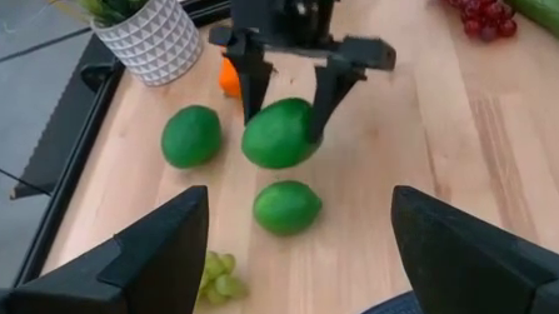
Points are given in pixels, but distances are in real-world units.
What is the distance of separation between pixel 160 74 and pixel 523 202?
20.36 inches

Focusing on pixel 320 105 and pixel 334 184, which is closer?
pixel 320 105

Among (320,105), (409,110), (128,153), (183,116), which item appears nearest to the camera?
(320,105)

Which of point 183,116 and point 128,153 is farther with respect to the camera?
point 128,153

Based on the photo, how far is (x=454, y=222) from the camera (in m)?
0.083

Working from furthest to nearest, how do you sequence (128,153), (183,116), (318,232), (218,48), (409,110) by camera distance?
1. (218,48)
2. (128,153)
3. (183,116)
4. (409,110)
5. (318,232)

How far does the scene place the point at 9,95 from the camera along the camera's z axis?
9.660 ft

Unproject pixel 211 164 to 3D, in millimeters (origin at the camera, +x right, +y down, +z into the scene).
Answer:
(-87, 9, 516)

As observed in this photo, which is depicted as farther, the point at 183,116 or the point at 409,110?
the point at 183,116

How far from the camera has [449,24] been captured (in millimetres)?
491

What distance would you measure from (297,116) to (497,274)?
322 mm

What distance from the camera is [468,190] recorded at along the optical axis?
37.5 centimetres

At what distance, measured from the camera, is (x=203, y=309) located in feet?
1.347

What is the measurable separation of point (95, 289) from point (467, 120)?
1.375 feet

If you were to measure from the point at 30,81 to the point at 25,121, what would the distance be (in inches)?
18.98

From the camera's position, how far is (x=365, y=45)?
1.063 feet

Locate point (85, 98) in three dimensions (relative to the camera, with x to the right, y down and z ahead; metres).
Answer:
(-1.190, -0.361, 2.409)

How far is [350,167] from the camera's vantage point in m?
0.436

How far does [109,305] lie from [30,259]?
0.574 meters

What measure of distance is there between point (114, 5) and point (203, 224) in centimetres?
55.5

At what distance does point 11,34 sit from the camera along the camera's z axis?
3.656 meters

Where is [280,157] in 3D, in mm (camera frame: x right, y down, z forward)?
(1, 0, 391)

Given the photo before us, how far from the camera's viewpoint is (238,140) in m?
0.523
